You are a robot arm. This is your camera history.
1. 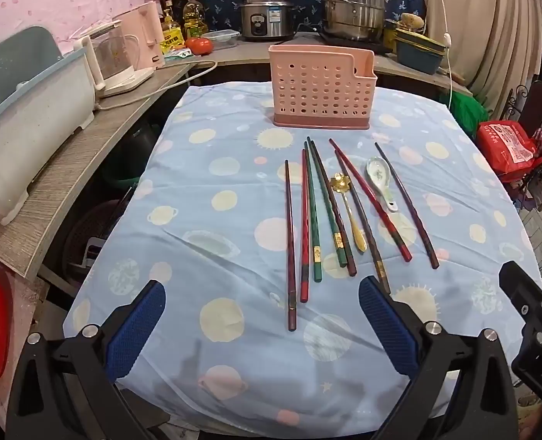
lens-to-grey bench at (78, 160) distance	30.0 cm
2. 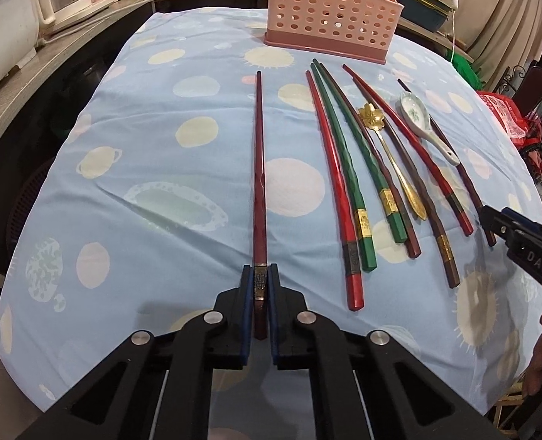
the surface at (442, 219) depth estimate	15.5 cm
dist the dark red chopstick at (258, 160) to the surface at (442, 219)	15.3 cm
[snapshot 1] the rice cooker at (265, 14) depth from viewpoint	70.7 cm
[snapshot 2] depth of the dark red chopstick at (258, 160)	16.0 cm
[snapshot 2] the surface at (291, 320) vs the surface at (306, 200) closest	the surface at (291, 320)
